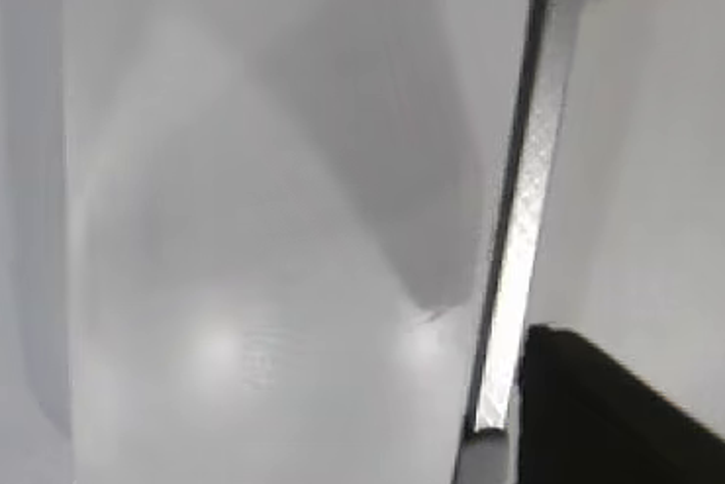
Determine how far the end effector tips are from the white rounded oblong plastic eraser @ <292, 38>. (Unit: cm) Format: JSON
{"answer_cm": 4.7}
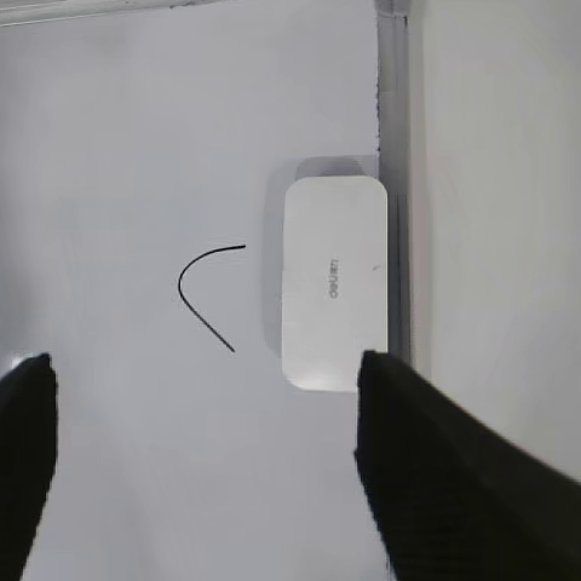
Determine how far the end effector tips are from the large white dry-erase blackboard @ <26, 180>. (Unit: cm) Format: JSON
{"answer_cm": 36.6}
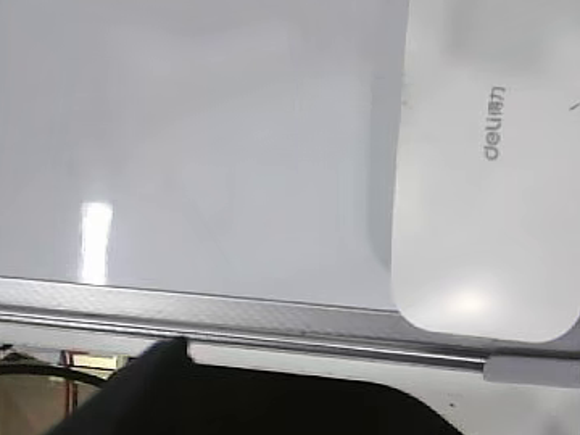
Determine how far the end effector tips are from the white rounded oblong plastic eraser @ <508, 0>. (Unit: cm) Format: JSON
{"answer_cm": 16.4}
